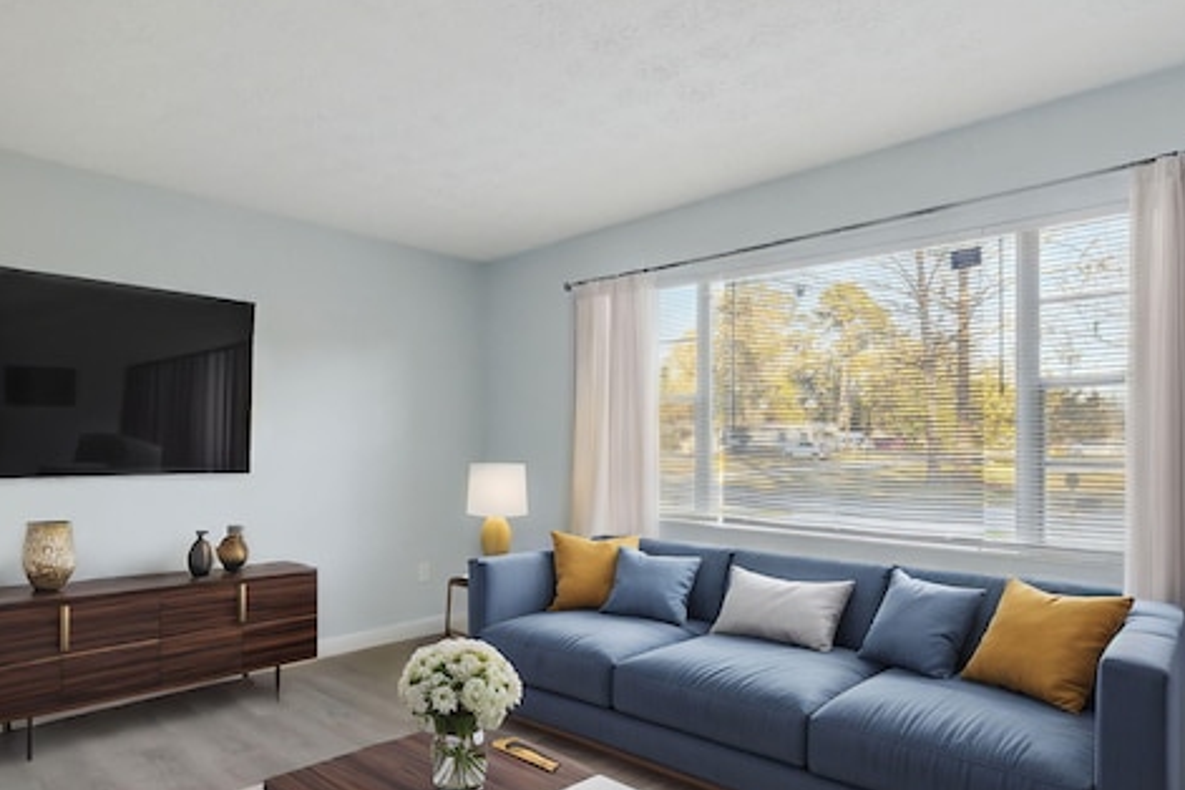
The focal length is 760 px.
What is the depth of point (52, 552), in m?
3.271
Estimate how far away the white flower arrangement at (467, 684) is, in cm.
192.1
